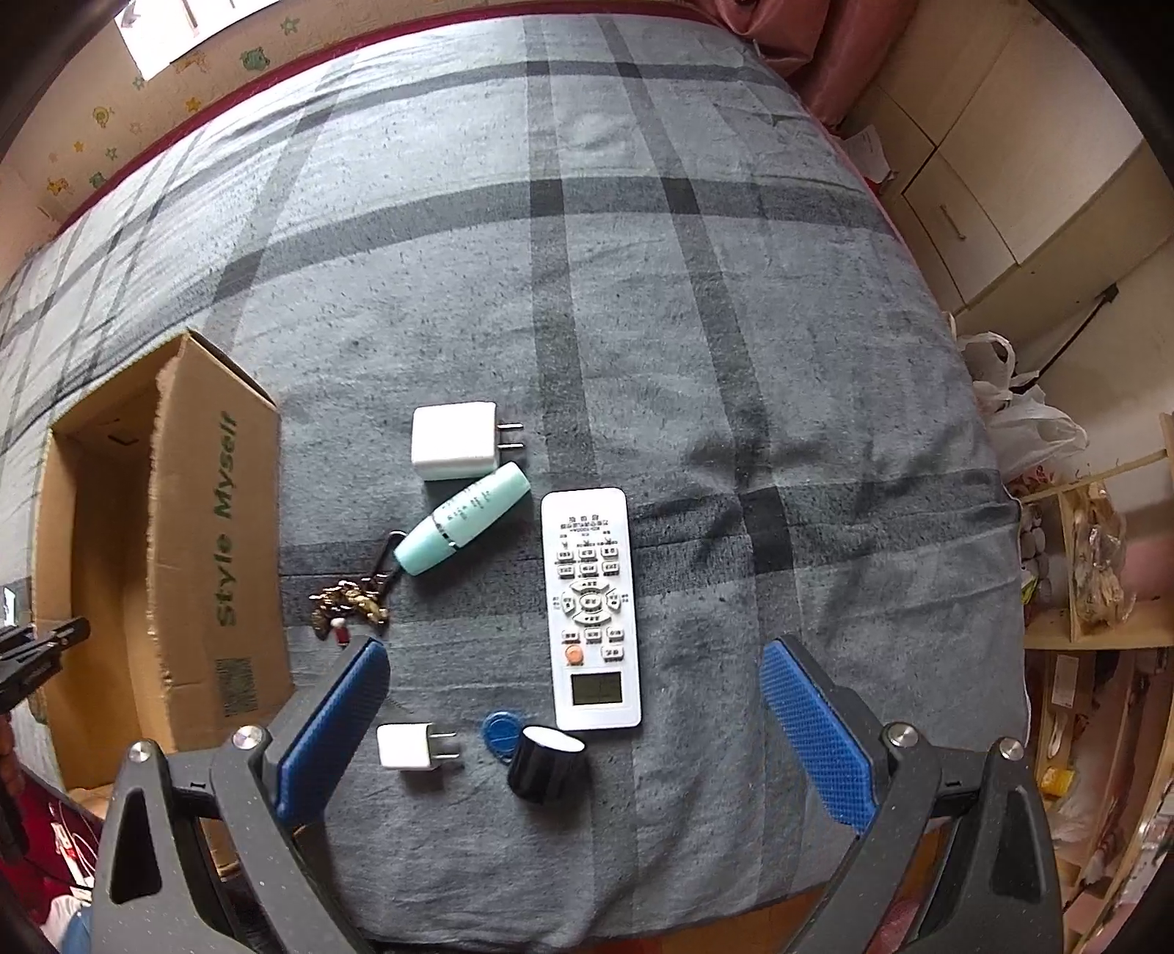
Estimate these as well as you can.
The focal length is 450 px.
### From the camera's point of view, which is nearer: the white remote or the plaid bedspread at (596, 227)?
white remote

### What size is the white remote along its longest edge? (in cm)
13.4

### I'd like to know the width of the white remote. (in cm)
4.6

